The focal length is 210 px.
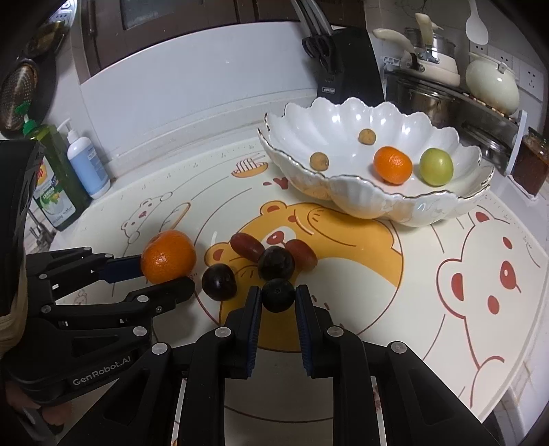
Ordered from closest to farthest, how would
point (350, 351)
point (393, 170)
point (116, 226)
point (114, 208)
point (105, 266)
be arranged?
point (350, 351)
point (105, 266)
point (393, 170)
point (116, 226)
point (114, 208)

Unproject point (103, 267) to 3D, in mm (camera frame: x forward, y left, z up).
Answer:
(114, 127, -23)

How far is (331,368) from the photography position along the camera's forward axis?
63mm

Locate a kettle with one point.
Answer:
(491, 86)

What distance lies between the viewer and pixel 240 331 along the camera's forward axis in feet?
0.261

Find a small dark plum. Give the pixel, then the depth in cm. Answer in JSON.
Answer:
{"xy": [278, 295], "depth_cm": 11.7}

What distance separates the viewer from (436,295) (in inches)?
5.16

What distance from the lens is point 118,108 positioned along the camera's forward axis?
0.282 metres

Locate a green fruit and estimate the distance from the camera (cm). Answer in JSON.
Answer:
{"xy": [436, 166], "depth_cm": 18.5}

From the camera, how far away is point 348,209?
0.159 metres

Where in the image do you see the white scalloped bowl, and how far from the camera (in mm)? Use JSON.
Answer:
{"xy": [377, 202], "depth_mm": 131}

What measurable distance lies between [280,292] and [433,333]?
120 millimetres

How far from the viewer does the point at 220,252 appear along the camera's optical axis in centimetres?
18.8

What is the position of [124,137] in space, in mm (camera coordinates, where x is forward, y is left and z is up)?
(329, 328, 210)

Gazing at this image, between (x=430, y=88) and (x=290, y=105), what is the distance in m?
0.377

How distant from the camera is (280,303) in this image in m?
0.118

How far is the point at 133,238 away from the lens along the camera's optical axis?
0.714 ft

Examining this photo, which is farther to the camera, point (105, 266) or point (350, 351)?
point (105, 266)

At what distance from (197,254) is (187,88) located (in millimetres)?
364

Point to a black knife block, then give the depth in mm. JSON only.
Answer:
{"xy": [347, 65], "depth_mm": 300}

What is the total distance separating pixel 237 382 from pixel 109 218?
30.9 centimetres

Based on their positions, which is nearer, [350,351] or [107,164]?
[350,351]
